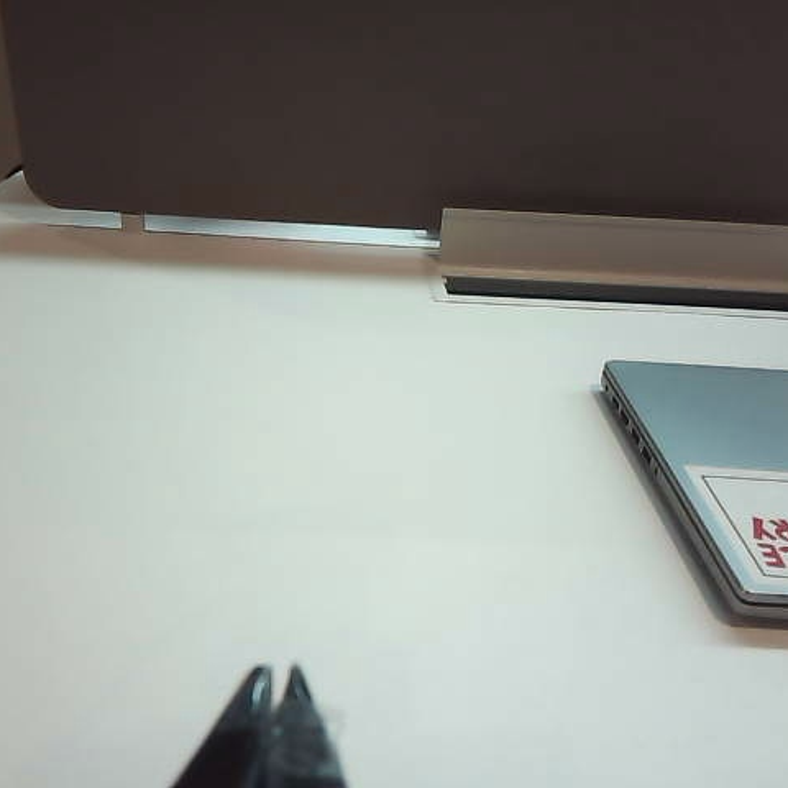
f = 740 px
1. Measured only along the gripper's pointing direction, how far away from the fingertips is the laptop at (751,452), in cm? A rough figure will do. Format: JSON
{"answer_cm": 29}
2. What side-to-side motion aligns the claw with the laptop at (751,452), in cm? A rough figure will do. Format: JSON Use signs: + is right.
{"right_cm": 23}
